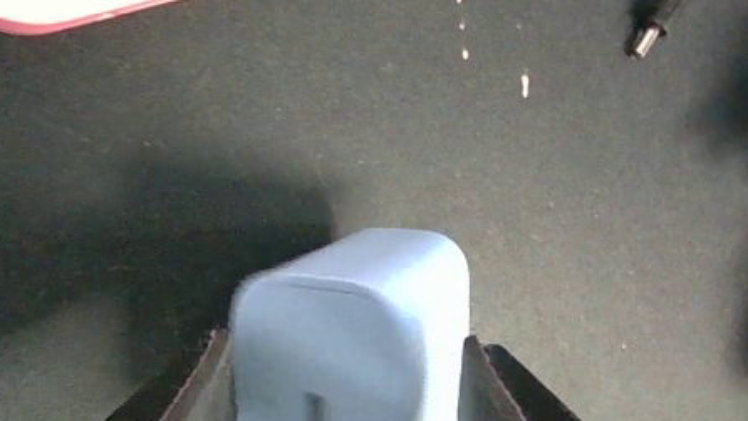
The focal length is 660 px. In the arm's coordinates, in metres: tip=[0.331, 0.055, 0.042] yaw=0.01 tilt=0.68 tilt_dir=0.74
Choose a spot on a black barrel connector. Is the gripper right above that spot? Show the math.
Black barrel connector: pixel (659, 12)
Spot straight below the gripper: (347, 379)
Gap right in the picture ≈ 0.119 m
Gap up in the picture ≈ 0.071 m
Picture right, in the arm's axes = (cos(yaw), sin(yaw)) = (cos(0.01), sin(0.01)) = (1.000, 0.010)
Picture up, in the arm's axes = (-sin(yaw), cos(yaw)) = (-0.010, 1.000)
Move = gap right × picture right + gap up × picture up = 0.119 × (1.000, 0.010) + 0.071 × (-0.010, 1.000) = (0.118, 0.072) m
Goal = tip + move = (0.331, 0.055) + (0.118, 0.072) = (0.449, 0.127) m
Length of the move = √(0.118² + 0.072²) = 0.138 m
Lined up (within 0.02 m)? 0.138 ≥ 0.02, so no
